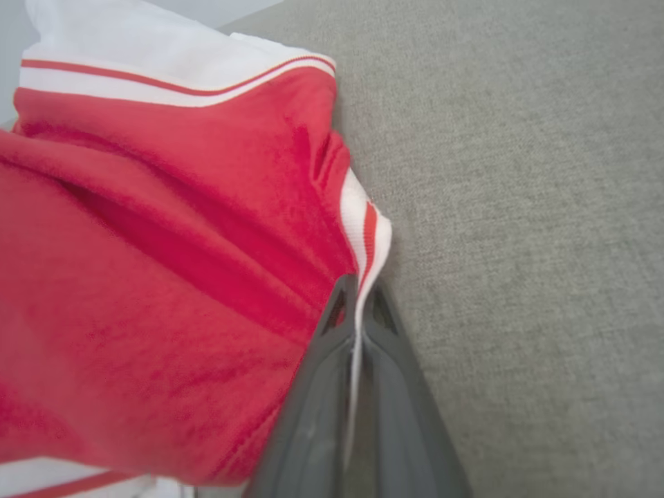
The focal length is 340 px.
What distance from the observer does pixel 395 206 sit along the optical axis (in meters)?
0.117

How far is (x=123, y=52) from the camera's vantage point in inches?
6.78

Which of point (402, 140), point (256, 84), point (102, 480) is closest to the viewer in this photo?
point (102, 480)

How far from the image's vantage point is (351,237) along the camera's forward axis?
0.106 m

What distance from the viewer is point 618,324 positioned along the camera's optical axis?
0.077 m

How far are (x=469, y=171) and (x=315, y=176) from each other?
0.055 metres

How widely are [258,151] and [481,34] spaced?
0.372ft

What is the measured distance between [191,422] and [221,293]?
3.8 centimetres

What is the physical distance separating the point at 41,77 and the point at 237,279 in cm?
14.4

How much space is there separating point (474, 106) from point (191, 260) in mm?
117

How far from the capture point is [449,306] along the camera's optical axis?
9.6 centimetres

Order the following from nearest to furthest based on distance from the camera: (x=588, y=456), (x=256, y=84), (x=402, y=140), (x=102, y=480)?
(x=588, y=456)
(x=102, y=480)
(x=402, y=140)
(x=256, y=84)

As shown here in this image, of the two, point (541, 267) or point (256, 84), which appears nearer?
point (541, 267)

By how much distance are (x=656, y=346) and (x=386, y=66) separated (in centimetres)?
15.0

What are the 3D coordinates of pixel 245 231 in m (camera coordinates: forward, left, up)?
(0.123, 0.030, 0.006)

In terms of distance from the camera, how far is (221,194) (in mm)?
124

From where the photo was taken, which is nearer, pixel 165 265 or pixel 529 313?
pixel 529 313

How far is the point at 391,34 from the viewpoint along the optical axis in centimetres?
17.2

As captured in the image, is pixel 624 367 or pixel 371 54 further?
pixel 371 54

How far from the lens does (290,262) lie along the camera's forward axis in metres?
0.115

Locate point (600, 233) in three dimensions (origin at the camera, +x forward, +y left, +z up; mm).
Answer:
(87, -75, 4)

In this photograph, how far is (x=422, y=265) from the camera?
0.341ft

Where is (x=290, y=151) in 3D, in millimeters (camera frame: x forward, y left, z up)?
(136, 16, 38)
